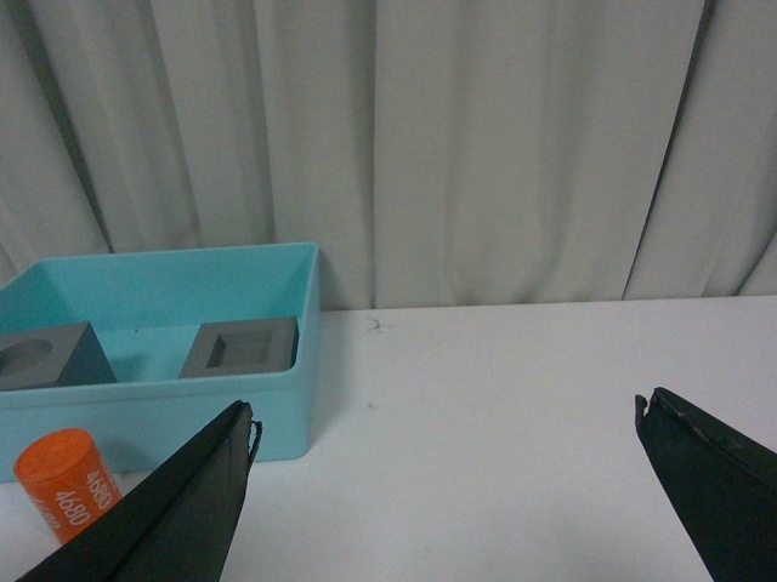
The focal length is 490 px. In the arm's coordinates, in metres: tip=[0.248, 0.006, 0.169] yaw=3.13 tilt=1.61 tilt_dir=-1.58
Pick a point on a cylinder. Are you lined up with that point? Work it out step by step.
Cylinder: at (67, 484)
Spot straight below the gripper: below the picture
Offset right in the picture ≈ -0.225 m
Offset up in the picture ≈ 0.141 m
Picture right, in the arm's axes = (cos(yaw), sin(yaw)) = (cos(3.13), sin(3.13)) = (-1.000, 0.012)
Picture up, in the arm's axes = (-sin(yaw), cos(yaw)) = (-0.012, -1.000)
Move = offset right × picture right + offset up × picture up = -0.225 × (-1.000, 0.012) + 0.141 × (-0.012, -1.000) = (0.223, -0.144) m
Target = tip + move = (0.248, 0.006) + (0.223, -0.144) = (0.471, -0.138) m
Distance to move = √(0.223² + (-0.144)²) = 0.265 m
Lined up (within 0.02 m)? 0.265 ≥ 0.02, so no
